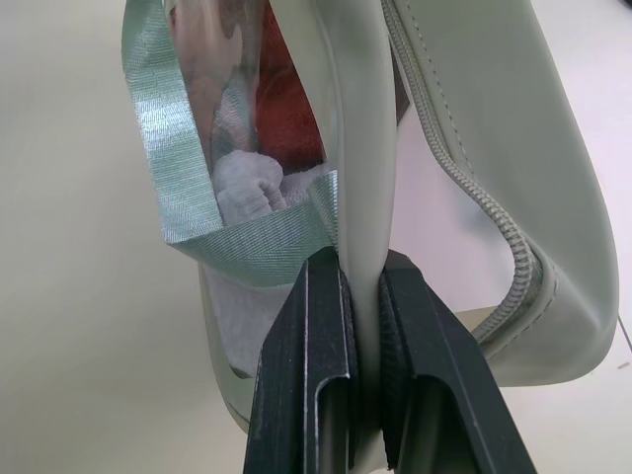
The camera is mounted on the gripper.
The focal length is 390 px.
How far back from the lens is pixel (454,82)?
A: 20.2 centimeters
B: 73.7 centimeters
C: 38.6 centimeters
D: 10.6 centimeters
D
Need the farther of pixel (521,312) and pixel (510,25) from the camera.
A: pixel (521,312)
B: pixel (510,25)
B
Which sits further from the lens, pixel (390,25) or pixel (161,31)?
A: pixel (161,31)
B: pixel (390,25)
A
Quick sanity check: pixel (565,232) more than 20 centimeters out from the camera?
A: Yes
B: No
B
